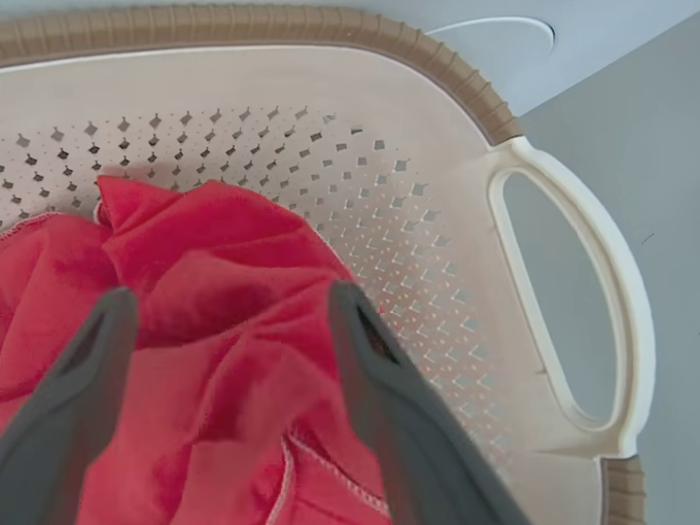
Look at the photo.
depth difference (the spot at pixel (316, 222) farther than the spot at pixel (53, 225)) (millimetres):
82
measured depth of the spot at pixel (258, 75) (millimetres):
183
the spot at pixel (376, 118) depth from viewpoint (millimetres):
204
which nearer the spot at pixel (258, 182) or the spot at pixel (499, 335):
spot at pixel (499, 335)
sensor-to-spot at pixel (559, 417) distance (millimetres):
191
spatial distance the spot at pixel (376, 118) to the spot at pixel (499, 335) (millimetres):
94
